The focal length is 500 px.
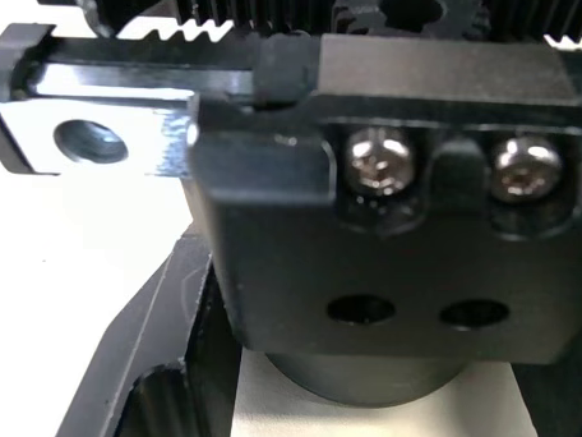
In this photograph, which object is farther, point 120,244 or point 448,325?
point 120,244

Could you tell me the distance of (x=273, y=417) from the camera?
0.088 meters

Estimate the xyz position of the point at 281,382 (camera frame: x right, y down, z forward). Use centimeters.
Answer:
(-0.2, 2.9, 9.0)

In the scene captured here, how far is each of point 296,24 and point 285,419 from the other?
0.064 meters

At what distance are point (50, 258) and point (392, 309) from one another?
7.7cm

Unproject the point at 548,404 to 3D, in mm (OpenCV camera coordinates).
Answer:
(37, 26, 70)

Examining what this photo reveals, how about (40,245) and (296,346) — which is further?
(40,245)

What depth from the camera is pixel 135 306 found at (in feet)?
0.222

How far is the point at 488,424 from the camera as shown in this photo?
8.4 centimetres

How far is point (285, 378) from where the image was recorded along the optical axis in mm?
90

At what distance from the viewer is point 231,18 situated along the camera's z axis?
0.211 ft

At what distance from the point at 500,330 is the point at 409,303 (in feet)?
0.036

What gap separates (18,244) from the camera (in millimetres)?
105

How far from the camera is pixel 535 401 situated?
73 millimetres

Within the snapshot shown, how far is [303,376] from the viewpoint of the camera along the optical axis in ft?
0.256

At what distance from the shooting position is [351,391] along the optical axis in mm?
76

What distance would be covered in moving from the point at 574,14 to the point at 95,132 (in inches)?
2.29

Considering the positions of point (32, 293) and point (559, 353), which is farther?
point (32, 293)

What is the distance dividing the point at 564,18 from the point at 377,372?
0.175 feet

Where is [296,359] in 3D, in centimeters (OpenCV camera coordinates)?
(0.1, 2.0, 7.4)

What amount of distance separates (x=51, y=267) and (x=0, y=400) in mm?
25
